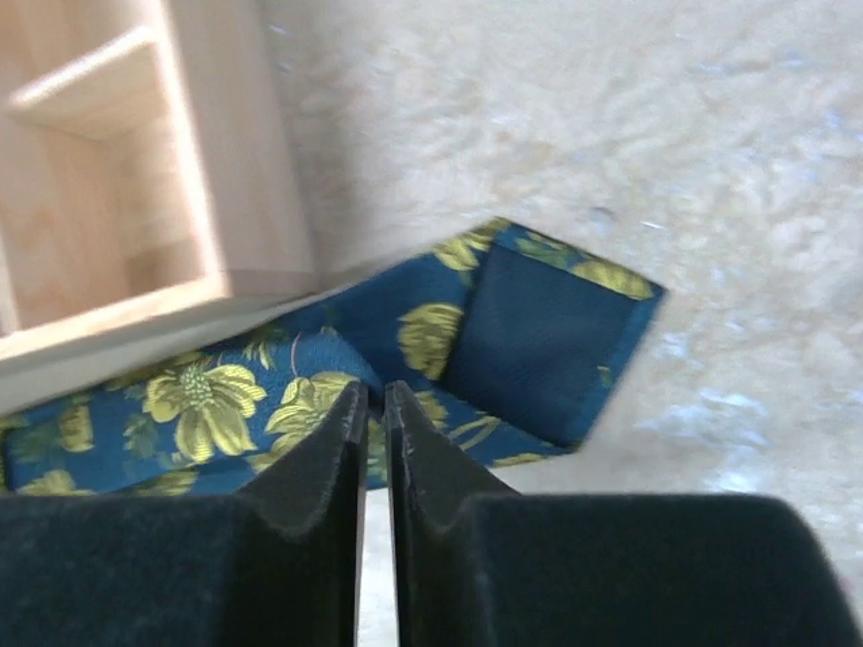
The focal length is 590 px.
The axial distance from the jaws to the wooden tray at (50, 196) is 7.9 centimetres.
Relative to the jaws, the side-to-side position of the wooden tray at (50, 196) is 11.1 centimetres left.
